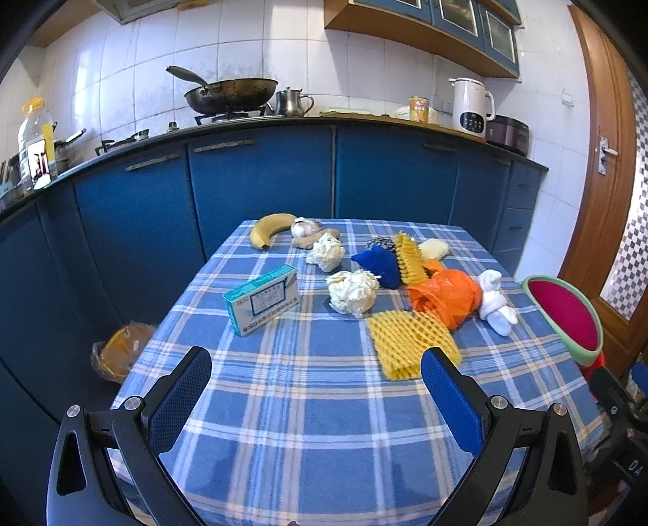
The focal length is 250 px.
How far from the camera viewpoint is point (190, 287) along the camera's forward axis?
0.340 meters

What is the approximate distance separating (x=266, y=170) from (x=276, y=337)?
0.473 metres

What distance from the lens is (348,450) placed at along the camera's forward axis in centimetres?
15.6

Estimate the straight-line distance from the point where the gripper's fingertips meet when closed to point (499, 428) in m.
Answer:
0.098

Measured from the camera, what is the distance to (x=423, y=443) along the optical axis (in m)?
0.155

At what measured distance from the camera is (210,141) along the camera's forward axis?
1.651ft

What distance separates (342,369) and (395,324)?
71 millimetres

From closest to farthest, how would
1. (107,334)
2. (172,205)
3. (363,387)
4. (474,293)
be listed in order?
(363,387) → (474,293) → (172,205) → (107,334)

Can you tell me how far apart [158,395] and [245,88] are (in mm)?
797

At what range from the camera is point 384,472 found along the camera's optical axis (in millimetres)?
138

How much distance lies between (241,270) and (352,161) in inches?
17.71

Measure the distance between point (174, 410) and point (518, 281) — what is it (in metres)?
1.730

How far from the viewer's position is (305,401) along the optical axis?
0.197 meters

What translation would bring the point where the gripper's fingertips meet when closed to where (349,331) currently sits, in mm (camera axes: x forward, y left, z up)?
(140, -35, -25)

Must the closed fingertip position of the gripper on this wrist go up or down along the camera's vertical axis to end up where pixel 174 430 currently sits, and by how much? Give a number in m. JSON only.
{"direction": "down", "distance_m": 0.021}

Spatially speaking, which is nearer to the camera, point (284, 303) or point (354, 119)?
point (284, 303)

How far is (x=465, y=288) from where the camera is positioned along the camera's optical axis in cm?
25.8

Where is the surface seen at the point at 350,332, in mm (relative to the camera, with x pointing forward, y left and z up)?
(269, -35, -61)

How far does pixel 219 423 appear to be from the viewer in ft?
0.562

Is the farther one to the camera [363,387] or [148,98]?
[148,98]

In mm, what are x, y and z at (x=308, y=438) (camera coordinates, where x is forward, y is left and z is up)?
(166, 8, -127)

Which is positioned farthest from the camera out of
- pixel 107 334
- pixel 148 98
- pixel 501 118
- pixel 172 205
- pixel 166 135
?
pixel 501 118

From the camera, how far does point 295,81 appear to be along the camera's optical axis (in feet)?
2.785

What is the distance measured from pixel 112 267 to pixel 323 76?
112.8 centimetres

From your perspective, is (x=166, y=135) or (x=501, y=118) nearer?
(x=166, y=135)

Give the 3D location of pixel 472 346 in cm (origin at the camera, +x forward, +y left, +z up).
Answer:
(23.8, -17.6, -8.0)

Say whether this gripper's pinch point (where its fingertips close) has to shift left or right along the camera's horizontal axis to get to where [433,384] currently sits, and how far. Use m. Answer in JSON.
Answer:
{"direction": "right", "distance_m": 0.050}
